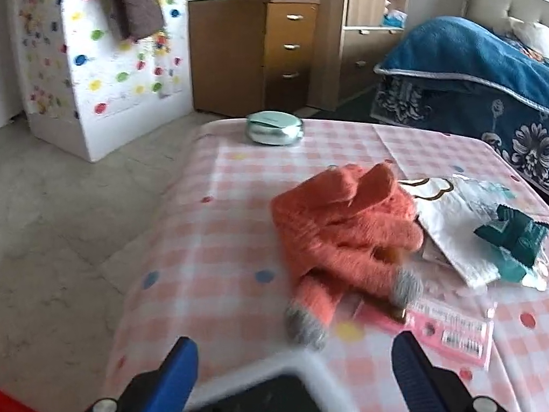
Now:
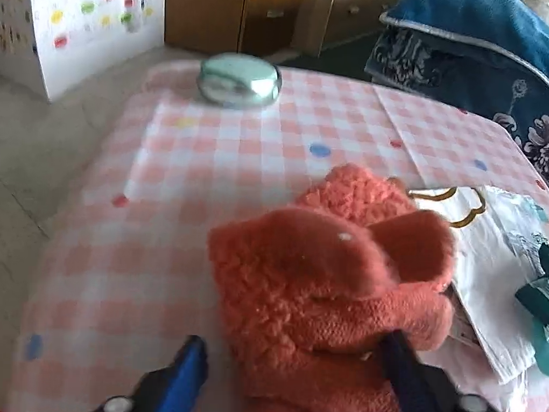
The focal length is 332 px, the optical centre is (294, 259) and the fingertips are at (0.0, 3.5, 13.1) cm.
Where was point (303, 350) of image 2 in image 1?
[328, 245]
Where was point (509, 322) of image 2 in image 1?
[473, 250]
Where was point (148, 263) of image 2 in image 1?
[230, 228]
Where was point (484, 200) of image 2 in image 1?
[452, 184]
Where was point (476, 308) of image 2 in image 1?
[444, 242]
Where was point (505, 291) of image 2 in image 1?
[468, 232]
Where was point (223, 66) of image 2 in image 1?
[261, 118]
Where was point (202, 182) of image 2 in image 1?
[259, 188]
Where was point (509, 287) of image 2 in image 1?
[470, 230]
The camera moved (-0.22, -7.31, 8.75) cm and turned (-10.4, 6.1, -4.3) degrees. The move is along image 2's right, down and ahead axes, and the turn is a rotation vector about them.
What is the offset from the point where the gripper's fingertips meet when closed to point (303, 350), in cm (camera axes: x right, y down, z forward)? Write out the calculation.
Same point in image 1: (328, 245)
Lens distortion: small
With the camera's turn undone = (328, 245) rotated by (10.4, -6.1, 4.3) degrees = (296, 185)
Parallax in y = 185 - 350 = -165 px
Pixels from centre = 185 - 259 = -74 px
Depth = (focal length · move down - pixels from centre · move ahead) / parallax = (332 · (-7.31) - (-74) · 8.75) / (-165) = (-2426.92 - (-647.5)) / (-165) = -1779.42 / (-165) = 10.8 cm
Right of the camera = (x - centre x) · depth / focal length = (303 - 294) · 10.8 / 332 = 0.3 cm
Down from the camera = (y - centre y) · depth / focal length = (350 - 259) · 10.8 / 332 = 3.0 cm
From the fingertips = (right, down, depth) - fingertips = (0.3, 3.0, 10.8) - (0.0, 3.5, 13.1) = (0.3, -0.5, -2.3) cm
Would closing now pinch that exact spot? maybe
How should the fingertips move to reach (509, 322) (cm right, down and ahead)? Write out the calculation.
Same point in image 1: (473, 250)
Lens distortion: too large to triangulate
Depth ≈ 14.6 cm
Right of the camera ≈ 11.4 cm
Down from the camera ≈ 3.3 cm
From the fingertips = (right, down, depth) - fingertips = (11.4, 3.3, 14.6) - (0.0, 3.5, 13.1) = (11.4, -0.2, 1.5) cm
Would closing now pinch that exact spot? no
